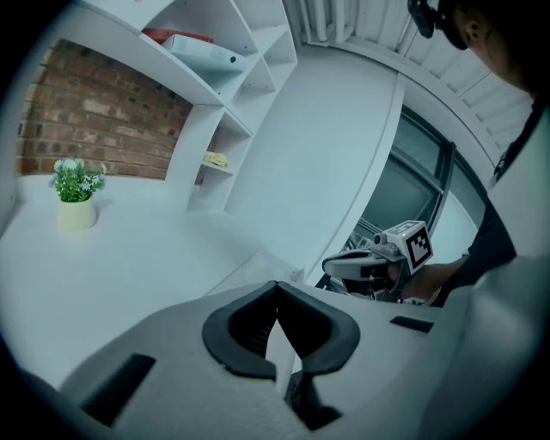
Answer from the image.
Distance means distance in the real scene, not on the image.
The spot at pixel (163, 240) lies at a distance from the spot at pixel (218, 148) of about 67 centimetres.
Between the spot at pixel (363, 180) and the spot at pixel (163, 240), the object deeper in the scene is the spot at pixel (363, 180).
Relative to the camera, the spot at pixel (326, 193) sits at a depth of 91 centimetres.
Of the two, the spot at pixel (390, 177) and the spot at pixel (218, 148), the farther is the spot at pixel (390, 177).
The spot at pixel (155, 200) appears at a camera distance of 49 centimetres.
The depth of the spot at pixel (218, 204) is 79 centimetres.
The spot at pixel (363, 180) and the spot at pixel (155, 200) sit about 129 centimetres from each other.
